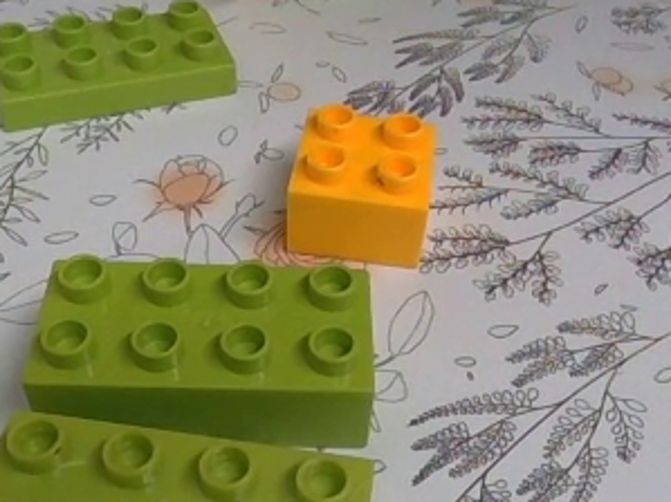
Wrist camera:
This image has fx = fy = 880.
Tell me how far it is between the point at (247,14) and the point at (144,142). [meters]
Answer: About 0.070 m apart.
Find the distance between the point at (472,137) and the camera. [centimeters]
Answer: I'd estimate 24.6 cm.
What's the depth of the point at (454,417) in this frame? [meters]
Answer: Somewhere near 0.177 m.
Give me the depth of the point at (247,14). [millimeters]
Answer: Close to 285 mm.
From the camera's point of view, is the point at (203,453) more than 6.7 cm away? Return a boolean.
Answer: true
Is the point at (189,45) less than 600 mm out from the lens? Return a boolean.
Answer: true
